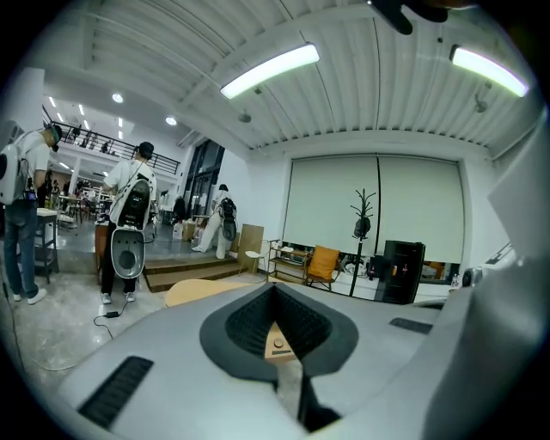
Any tabletop in view? Answer yes or no.
yes
